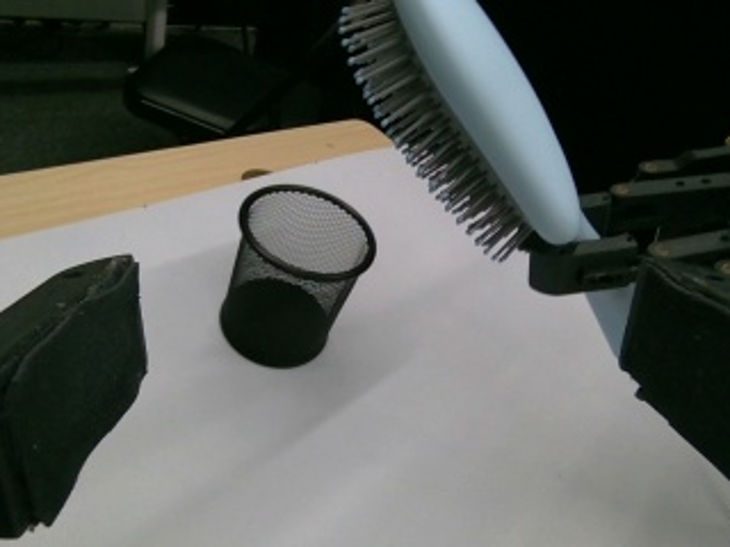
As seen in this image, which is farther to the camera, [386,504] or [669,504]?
[669,504]

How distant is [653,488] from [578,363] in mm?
118

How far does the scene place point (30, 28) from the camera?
1.764 metres

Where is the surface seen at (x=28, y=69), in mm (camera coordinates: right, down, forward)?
(-1113, -676, 1589)

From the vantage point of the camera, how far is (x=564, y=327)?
0.505m

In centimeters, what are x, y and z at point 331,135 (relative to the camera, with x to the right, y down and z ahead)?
(-4.5, -18.7, 67.1)

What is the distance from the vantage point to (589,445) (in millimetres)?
404

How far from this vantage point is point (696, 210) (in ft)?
0.729

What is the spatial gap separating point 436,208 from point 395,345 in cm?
23.1

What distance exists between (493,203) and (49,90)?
1.829m

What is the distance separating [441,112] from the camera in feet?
0.508

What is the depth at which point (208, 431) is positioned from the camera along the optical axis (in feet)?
0.991

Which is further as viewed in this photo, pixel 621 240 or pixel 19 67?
pixel 19 67

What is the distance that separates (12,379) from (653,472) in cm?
47.0

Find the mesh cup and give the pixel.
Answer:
(295, 274)

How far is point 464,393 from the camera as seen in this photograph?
0.396 m

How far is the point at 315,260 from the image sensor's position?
0.379m

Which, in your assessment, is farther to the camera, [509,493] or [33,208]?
[33,208]
